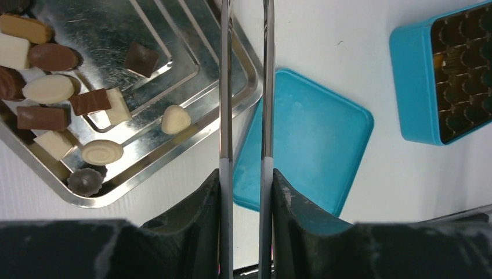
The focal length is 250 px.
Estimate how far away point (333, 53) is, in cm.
34.4
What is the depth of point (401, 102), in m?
0.388
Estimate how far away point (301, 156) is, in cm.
34.9
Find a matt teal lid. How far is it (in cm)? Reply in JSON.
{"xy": [307, 139], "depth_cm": 34.9}
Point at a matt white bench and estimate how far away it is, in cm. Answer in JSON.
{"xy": [330, 53], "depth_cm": 34.2}
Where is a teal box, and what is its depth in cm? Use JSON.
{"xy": [409, 87], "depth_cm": 36.8}
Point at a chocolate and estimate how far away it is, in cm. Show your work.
Pixel: (49, 88)
Edge pixels: (44, 75), (51, 103)
Size in pixels = √((51 − 44)² + (103 − 75)²) = 29 px
Real size ≈ 2.7 cm
Distance from the camera = focal length × real size ÷ size in pixels = 250 × 2.7 ÷ 29 = 23.3 cm
